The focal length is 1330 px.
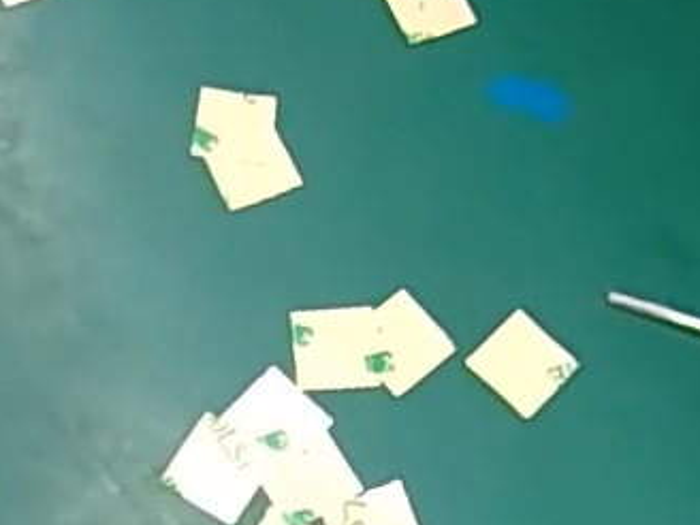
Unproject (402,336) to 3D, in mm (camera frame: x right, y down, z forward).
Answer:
(10, 14, 247)

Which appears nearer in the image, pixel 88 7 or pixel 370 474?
pixel 370 474

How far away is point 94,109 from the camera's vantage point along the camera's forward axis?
0.258 metres

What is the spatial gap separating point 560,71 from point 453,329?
0.203 ft

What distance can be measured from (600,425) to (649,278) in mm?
32

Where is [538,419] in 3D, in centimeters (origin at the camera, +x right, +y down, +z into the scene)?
(3.4, 2.8, 24.4)

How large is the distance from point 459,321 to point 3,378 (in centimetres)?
8.4

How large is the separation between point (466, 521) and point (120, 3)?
0.408 feet

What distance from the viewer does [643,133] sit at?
273 mm

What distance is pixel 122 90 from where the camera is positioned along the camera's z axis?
26.0 cm

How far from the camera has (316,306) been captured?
0.812 ft

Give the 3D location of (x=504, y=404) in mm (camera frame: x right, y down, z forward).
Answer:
(28, 26, 245)

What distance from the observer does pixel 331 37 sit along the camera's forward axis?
271 millimetres

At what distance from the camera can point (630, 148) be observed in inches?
10.68

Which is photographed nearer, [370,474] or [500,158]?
[370,474]

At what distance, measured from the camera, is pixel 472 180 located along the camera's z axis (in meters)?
0.262

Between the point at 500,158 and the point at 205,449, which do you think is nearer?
the point at 205,449

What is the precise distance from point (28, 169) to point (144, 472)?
0.209 ft

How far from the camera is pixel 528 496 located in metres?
0.237

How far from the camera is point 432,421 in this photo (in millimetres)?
241

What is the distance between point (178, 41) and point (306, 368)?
2.87 inches
